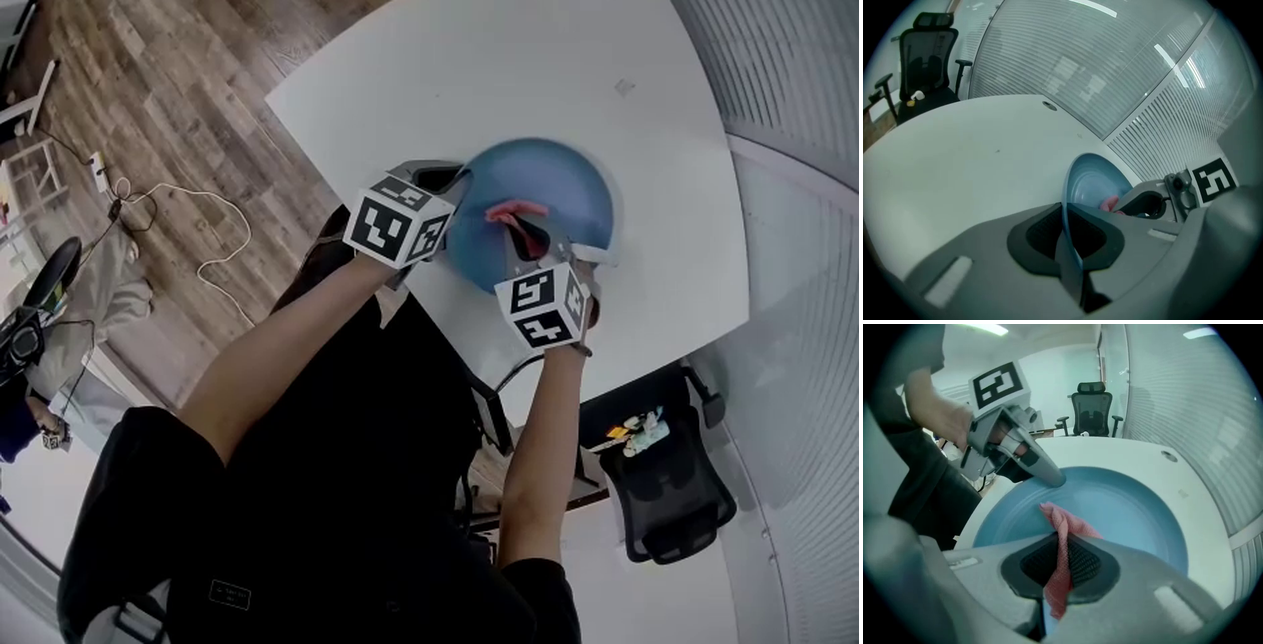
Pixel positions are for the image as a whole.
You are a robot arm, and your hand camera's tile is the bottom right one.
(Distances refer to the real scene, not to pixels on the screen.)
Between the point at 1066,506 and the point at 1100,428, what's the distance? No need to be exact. 139cm
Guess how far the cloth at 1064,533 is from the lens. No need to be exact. 10cm
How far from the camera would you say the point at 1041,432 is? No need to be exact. 298cm
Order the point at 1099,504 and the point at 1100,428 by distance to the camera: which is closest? The point at 1099,504
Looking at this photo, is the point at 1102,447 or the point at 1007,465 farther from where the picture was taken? The point at 1102,447
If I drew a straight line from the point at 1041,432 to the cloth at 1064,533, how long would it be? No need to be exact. 350cm
